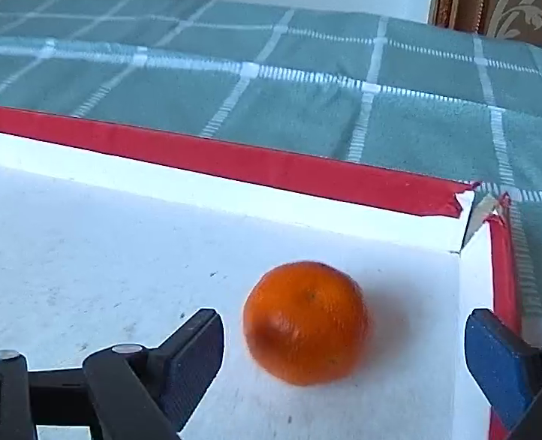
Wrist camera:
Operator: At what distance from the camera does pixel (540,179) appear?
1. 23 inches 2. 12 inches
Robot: 2
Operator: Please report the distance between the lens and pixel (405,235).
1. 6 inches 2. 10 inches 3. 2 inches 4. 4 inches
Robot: 2
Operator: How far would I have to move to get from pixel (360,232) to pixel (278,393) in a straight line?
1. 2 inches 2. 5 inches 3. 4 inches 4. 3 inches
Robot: 3
